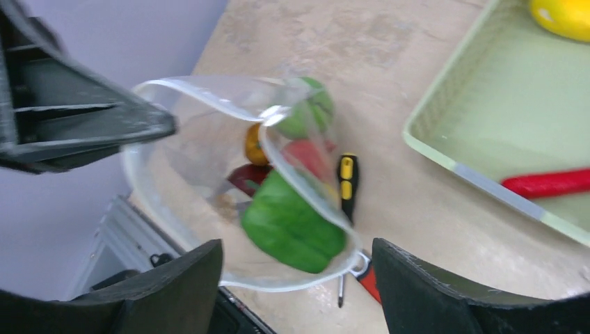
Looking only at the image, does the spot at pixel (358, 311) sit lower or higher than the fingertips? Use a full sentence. In the image, the spot at pixel (358, 311) appears lower than the fingertips.
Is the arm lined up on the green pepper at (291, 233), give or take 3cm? No
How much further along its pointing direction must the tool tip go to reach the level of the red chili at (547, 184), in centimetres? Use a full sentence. The red chili at (547, 184) lies ahead of the gripper tips, along the gripper axis, by 12.5cm.
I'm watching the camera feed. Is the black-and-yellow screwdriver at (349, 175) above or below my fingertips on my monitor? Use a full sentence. The black-and-yellow screwdriver at (349, 175) appears above the fingertips in the picture.
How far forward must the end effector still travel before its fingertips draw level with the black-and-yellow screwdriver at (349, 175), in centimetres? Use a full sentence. The along-axis distance from the fingertips to the black-and-yellow screwdriver at (349, 175) works out to 20.4cm.
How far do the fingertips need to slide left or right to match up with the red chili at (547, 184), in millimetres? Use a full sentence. With respect to the gripper tips, the lateral displacement of the red chili at (547, 184) is 253mm right.
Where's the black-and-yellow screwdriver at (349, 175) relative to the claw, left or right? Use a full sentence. The black-and-yellow screwdriver at (349, 175) is positioned to the gripper's right.
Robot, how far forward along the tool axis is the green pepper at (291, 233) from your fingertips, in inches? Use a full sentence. Depth-wise, along the approach, the green pepper at (291, 233) lies in front of the fingers by 1.9in.
